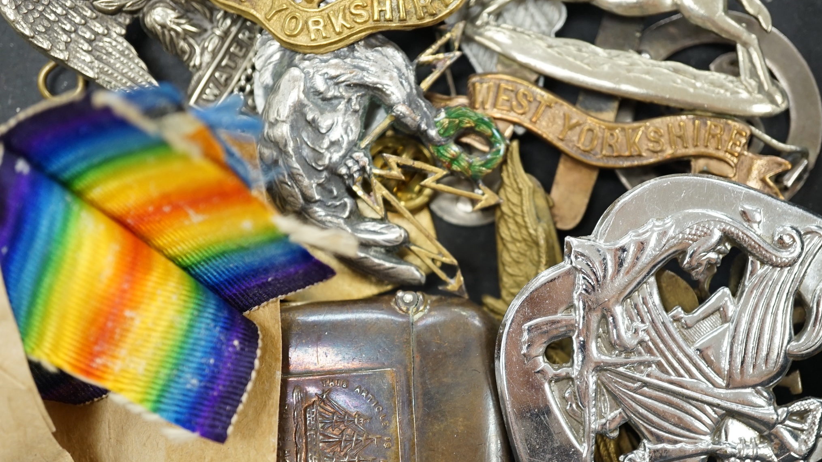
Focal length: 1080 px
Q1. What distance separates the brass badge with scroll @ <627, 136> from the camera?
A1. Roughly 0.146 meters.

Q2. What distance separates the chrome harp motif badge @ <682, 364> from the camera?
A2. Roughly 0.131 meters.

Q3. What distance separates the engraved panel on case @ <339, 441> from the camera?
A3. Roughly 0.131 meters.

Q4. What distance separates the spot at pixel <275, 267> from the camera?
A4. Roughly 0.125 meters.

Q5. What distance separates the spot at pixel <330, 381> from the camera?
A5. Roughly 0.132 meters.

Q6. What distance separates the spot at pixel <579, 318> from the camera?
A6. Roughly 0.131 meters.

